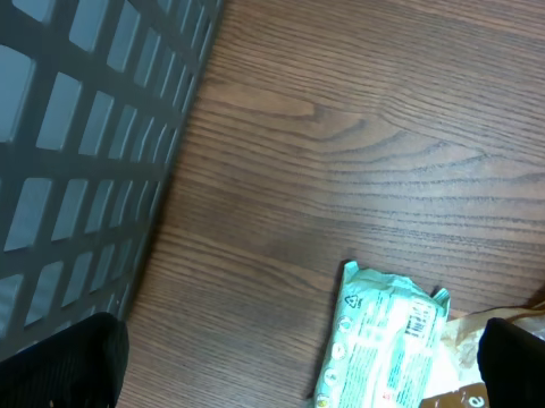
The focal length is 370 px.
Seen from the camera, the point at [387, 358] lies at a depth of 253 mm.
The z-distance from the camera to the point at [503, 154] is 261 mm.
The image puts the point at [488, 388] at a depth of 88 mm.
The image puts the point at [319, 35] at a depth of 278 mm.
The point at [179, 373] has a depth from the camera of 299 mm.
The point at [407, 151] has a depth from the camera of 270 mm.
